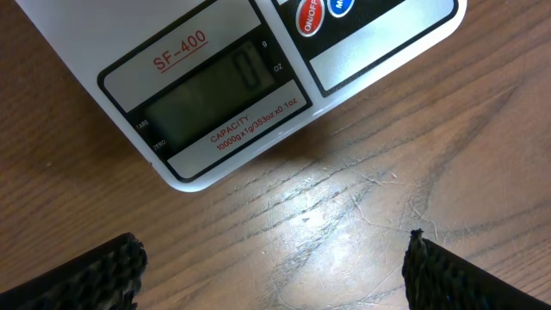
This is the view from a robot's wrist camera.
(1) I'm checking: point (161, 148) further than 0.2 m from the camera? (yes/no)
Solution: no
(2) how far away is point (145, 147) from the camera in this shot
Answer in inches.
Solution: 5 in
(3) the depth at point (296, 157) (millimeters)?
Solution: 144 mm
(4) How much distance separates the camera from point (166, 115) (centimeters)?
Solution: 11 cm
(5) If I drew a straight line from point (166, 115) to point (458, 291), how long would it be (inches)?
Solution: 5 in
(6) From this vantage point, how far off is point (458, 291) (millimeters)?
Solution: 74 mm
